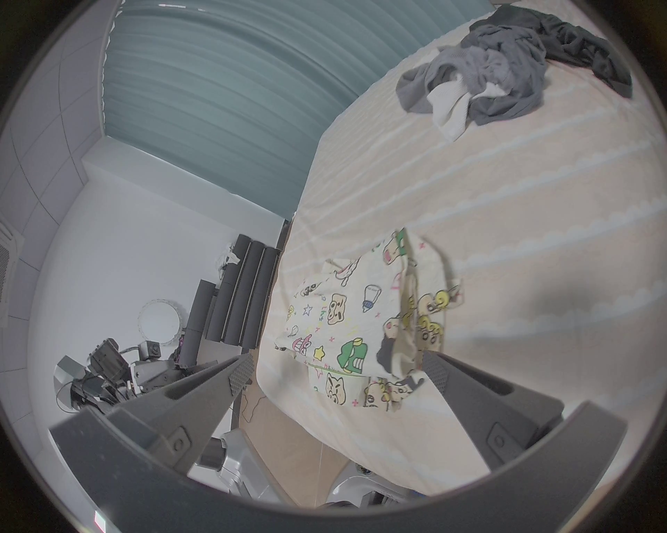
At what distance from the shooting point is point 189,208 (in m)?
1.607

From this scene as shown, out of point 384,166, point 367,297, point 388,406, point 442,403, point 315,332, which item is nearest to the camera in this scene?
point 442,403

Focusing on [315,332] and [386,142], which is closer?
[315,332]

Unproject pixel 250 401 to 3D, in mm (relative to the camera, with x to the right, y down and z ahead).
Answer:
(-875, 1418, 1523)

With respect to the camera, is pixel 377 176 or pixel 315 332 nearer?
pixel 315 332

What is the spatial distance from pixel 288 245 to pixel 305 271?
0.255 m

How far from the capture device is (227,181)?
1773 mm

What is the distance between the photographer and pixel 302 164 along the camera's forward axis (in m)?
1.622

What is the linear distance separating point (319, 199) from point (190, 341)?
1.761m

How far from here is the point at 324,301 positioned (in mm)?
300

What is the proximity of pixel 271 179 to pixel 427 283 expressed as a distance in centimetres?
203.2

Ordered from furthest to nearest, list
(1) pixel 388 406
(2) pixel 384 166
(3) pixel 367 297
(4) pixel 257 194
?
(4) pixel 257 194, (2) pixel 384 166, (3) pixel 367 297, (1) pixel 388 406

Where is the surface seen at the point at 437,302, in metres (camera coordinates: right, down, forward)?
(0.104, 0.036, 0.162)

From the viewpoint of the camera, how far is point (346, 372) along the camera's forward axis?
0.612 ft

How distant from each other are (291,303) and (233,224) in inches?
77.17

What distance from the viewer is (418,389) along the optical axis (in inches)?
6.31

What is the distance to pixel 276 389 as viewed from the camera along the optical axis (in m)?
0.383

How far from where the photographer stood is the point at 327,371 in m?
0.228

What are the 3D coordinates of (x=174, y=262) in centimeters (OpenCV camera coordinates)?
(-170.1, -5.1, 153.7)

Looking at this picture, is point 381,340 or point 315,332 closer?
point 381,340

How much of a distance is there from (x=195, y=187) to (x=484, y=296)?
2.485m

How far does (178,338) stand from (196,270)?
2.525 feet

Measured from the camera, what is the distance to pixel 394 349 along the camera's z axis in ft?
0.487
